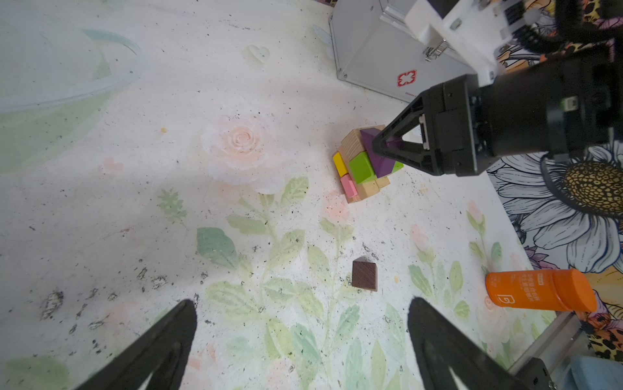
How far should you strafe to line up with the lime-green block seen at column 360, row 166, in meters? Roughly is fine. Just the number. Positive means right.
+0.07

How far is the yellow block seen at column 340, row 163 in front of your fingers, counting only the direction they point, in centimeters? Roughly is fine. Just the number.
23

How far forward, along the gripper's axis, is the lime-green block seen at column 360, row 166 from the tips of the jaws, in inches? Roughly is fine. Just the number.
7

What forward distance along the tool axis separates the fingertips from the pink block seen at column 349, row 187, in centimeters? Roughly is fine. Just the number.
20

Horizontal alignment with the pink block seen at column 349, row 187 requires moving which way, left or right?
right

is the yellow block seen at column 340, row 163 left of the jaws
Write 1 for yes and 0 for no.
0

